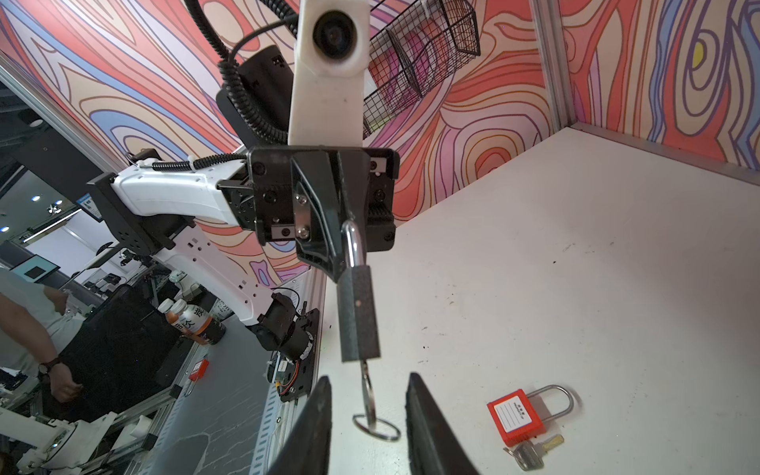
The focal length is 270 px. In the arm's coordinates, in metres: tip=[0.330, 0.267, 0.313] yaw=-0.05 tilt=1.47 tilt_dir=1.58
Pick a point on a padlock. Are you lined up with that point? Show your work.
Padlock: pixel (518, 421)
Where the gripper would land if lowered vertically: (361, 389)
Gap right in the picture ≈ 0.038 m
Gap up in the picture ≈ 0.089 m (measured in the arm's xy plane; from this camera angle, the point appears below the landing spot)
Picture right, in the arm's axes = (cos(yaw), sin(yaw)) = (cos(-0.05), sin(-0.05)) = (0.999, -0.050)
Picture up, in the arm's axes = (-sin(yaw), cos(yaw)) = (0.050, 0.999)
Move = gap right × picture right + gap up × picture up = 0.038 × (0.999, -0.050) + 0.089 × (0.050, 0.999) = (0.042, 0.087) m
Goal = tip + move = (0.330, 0.267) + (0.042, 0.087) = (0.372, 0.354) m
Distance to move = √(0.042² + 0.087²) = 0.097 m
Lined up (within 0.02 m)? 0.097 ≥ 0.02, so no
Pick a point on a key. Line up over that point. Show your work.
Key: pixel (529, 454)
Where the gripper would land if lowered vertically: (361, 389)
Gap right in the picture ≈ 0.034 m
Gap up in the picture ≈ 0.067 m (measured in the arm's xy plane; from this camera angle, the point appears below the landing spot)
Picture right, in the arm's axes = (cos(yaw), sin(yaw)) = (cos(-0.05), sin(-0.05)) = (0.999, -0.050)
Picture up, in the arm's axes = (-sin(yaw), cos(yaw)) = (0.050, 0.999)
Move = gap right × picture right + gap up × picture up = 0.034 × (0.999, -0.050) + 0.067 × (0.050, 0.999) = (0.037, 0.065) m
Goal = tip + move = (0.330, 0.267) + (0.037, 0.065) = (0.367, 0.332) m
Distance to move = √(0.037² + 0.065²) = 0.075 m
Already lined up (within 0.02 m)? 0.075 ≥ 0.02, so no
